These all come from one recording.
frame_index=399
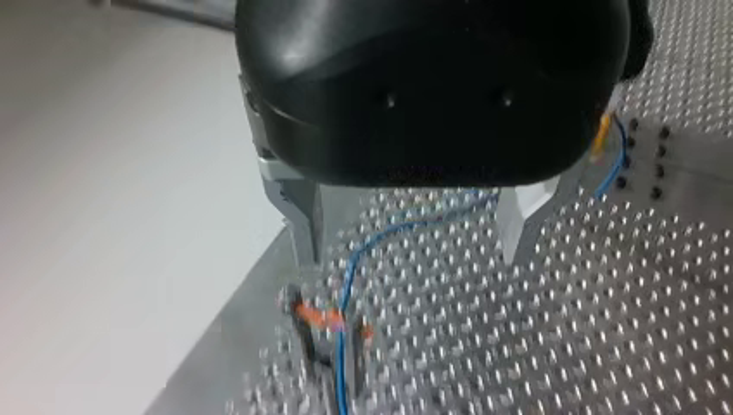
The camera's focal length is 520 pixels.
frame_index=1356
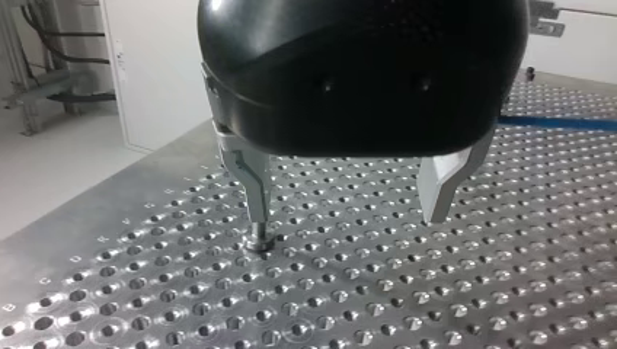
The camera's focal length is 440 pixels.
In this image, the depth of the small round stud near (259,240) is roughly 26.9 centimeters.
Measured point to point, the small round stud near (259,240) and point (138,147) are 161.0 centimeters apart.
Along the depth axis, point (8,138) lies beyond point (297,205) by 146.2 centimeters.
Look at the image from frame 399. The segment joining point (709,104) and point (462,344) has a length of 40.5 centimeters.
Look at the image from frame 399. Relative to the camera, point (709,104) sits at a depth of 55.7 centimeters.
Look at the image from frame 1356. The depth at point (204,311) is 22.8 centimeters.
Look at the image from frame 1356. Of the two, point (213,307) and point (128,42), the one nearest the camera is point (213,307).
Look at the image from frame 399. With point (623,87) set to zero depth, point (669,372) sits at -21.9 centimeters.
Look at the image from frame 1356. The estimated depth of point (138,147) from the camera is 173.0 centimeters.
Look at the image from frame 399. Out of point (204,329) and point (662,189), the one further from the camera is point (662,189).
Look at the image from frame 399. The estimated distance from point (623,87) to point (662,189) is 15.8 centimeters.
